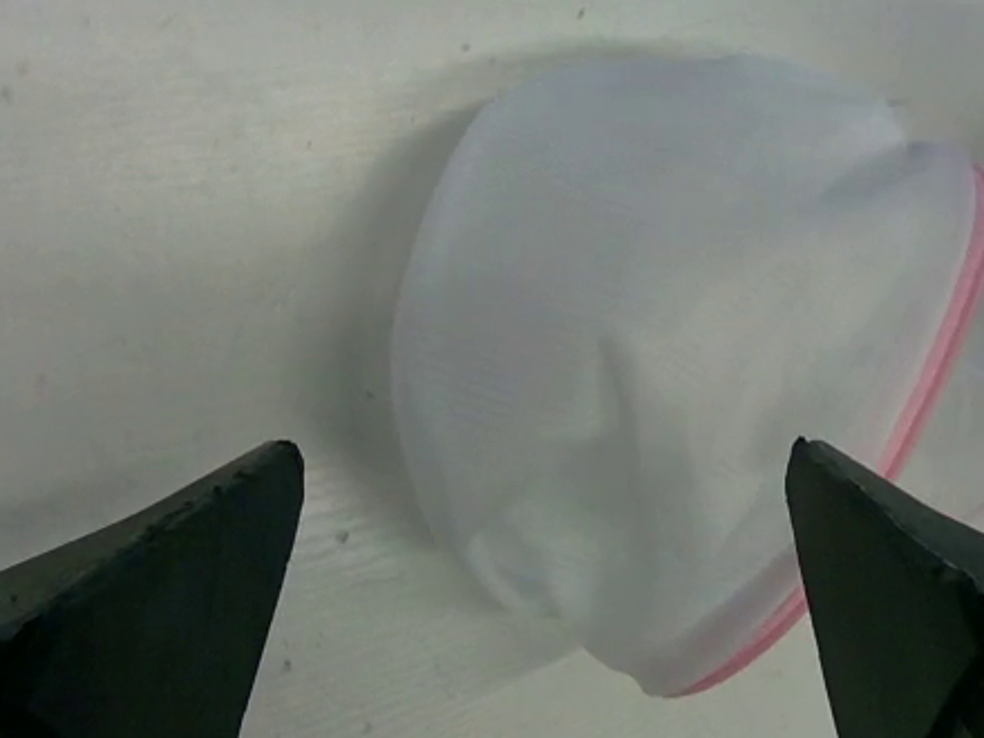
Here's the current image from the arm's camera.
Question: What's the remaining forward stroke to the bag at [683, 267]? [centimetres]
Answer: About 6.5 centimetres

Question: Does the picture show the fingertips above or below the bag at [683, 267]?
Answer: Below

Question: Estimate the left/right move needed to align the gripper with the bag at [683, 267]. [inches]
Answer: Right by 1.1 inches

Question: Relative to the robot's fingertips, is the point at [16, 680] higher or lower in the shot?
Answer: Lower

